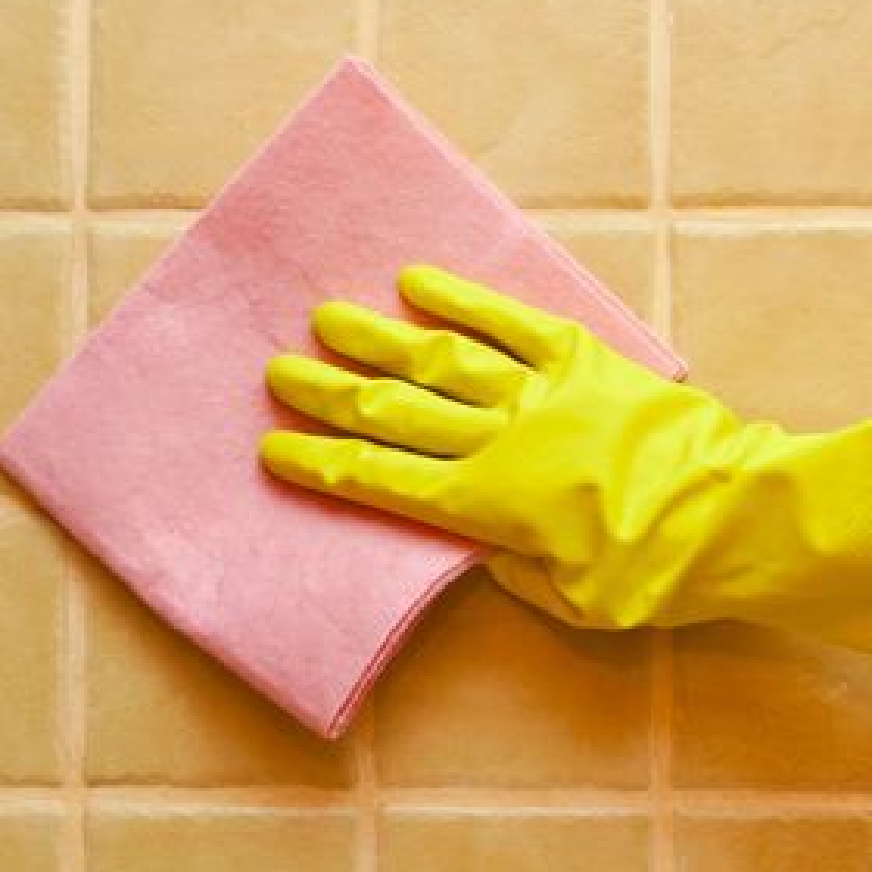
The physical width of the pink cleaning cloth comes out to 156 mm.
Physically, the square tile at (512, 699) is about 98 mm in length.
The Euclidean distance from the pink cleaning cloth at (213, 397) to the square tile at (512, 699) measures 154 mm.
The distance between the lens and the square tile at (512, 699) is 813 mm.
